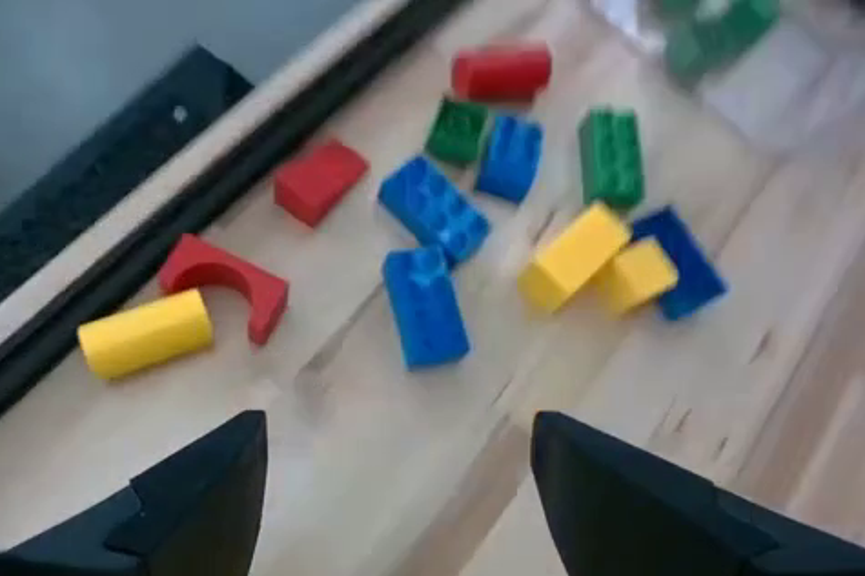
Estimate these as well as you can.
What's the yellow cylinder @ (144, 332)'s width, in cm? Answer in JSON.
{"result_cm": 3.0}
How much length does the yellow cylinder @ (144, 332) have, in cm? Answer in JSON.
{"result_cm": 6.2}
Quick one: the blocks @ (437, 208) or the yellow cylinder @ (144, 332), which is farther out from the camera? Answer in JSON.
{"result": "blocks"}
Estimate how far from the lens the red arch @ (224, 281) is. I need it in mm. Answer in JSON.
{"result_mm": 319}
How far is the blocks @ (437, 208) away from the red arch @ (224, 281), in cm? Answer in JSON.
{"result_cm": 12.8}
